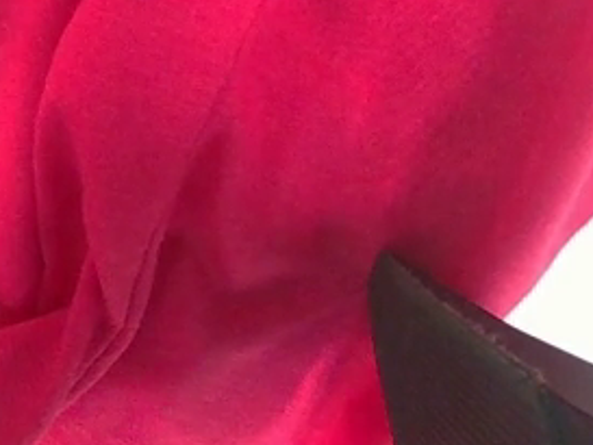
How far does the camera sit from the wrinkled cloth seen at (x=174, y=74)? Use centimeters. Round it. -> Approximately 12 centimeters.
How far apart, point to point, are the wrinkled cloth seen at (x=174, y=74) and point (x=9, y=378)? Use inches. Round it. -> Looks like 2 inches.
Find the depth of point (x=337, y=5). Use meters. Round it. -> About 0.12 meters from the camera.
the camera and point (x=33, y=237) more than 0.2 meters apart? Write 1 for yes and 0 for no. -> 0
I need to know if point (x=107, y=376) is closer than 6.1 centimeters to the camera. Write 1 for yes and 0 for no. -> 0
